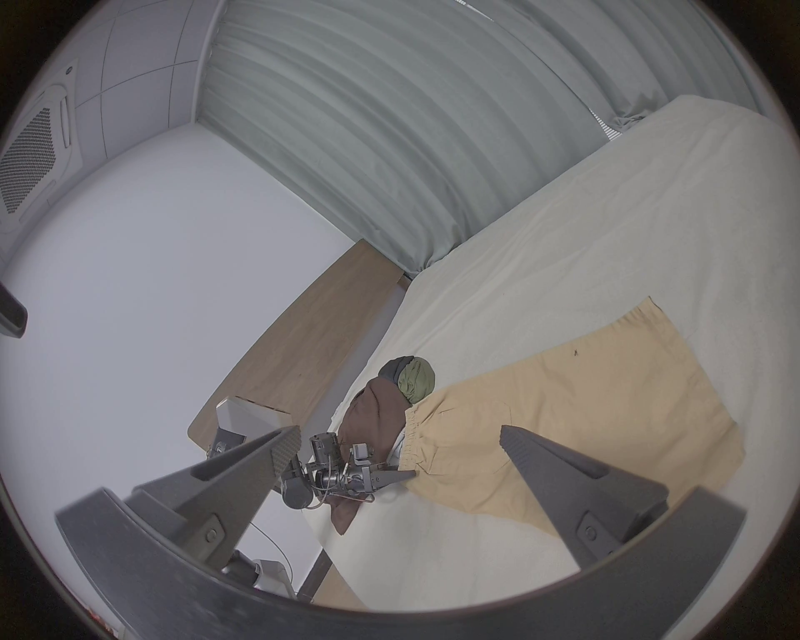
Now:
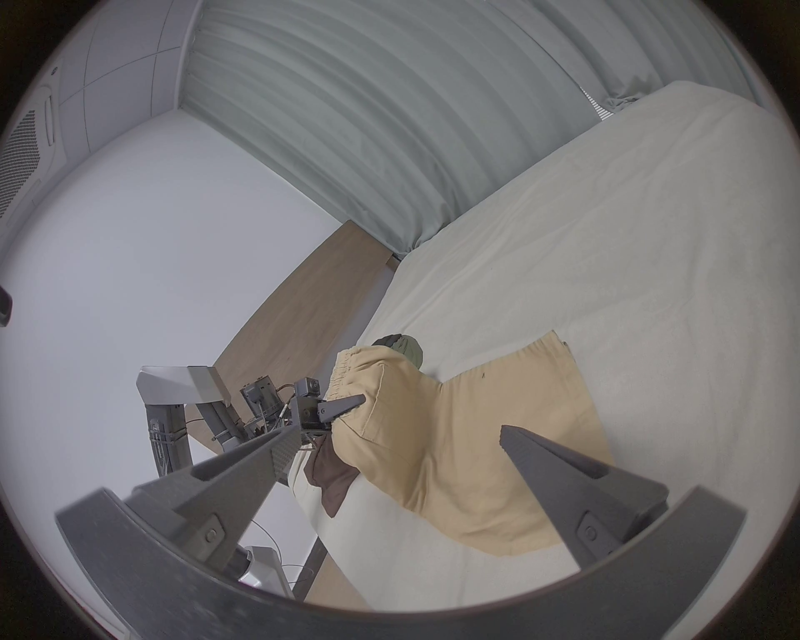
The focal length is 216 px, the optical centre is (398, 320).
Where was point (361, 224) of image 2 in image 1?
[374, 243]
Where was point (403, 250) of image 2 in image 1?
[415, 269]
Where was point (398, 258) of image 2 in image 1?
[409, 277]
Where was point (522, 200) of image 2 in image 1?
[532, 223]
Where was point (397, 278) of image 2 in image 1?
[409, 298]
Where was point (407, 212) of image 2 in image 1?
[419, 233]
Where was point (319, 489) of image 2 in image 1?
[328, 506]
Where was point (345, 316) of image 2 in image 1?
[357, 334]
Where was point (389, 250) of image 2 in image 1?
[401, 269]
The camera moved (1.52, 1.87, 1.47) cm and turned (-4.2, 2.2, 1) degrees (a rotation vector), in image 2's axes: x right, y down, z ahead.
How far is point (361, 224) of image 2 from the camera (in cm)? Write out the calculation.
Same point in image 1: (374, 243)
Lens distortion: small
Corrected for the turn = (374, 243) rotated by (4.2, -2.2, -1) degrees = (363, 225)
Parallax in x = 363 − 361 = 2 px, too small to triangulate
Estimated depth ≈ 138.6 cm
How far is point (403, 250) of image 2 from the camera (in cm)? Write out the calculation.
Same point in image 1: (415, 269)
Lens distortion: small
Corrected for the turn = (415, 269) rotated by (4.2, -2.2, -1) degrees = (406, 252)
Parallax in x = 406 − 403 = 3 px, too small to triangulate
Estimated depth ≈ 145.9 cm
